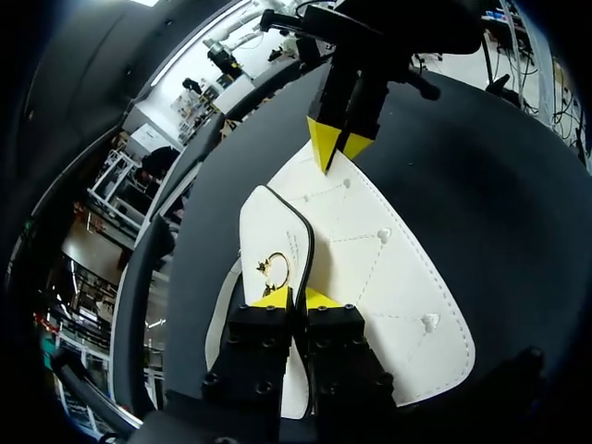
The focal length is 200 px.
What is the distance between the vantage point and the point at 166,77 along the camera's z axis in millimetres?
3327

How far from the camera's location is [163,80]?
335.5cm

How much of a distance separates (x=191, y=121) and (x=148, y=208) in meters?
3.370

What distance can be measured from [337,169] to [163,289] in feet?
6.286

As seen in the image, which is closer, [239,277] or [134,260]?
[239,277]

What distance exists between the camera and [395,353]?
6.5cm

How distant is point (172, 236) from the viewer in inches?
40.57

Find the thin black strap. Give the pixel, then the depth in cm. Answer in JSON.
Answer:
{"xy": [311, 242], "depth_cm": 11.4}

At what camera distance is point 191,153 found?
1296 millimetres

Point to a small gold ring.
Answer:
[275, 268]

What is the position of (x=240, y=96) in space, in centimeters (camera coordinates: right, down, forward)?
(-43.3, -96.1, 126.0)

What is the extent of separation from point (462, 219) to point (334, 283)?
116mm

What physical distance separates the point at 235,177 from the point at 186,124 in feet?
19.374

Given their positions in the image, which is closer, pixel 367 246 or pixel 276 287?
pixel 367 246

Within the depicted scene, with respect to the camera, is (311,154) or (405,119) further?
(405,119)

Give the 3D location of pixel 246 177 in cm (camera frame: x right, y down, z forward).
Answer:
(-9.8, -8.6, 37.6)

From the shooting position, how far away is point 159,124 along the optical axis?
406.9cm

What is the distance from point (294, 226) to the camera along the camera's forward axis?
0.433ft

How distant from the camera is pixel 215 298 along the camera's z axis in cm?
24.3
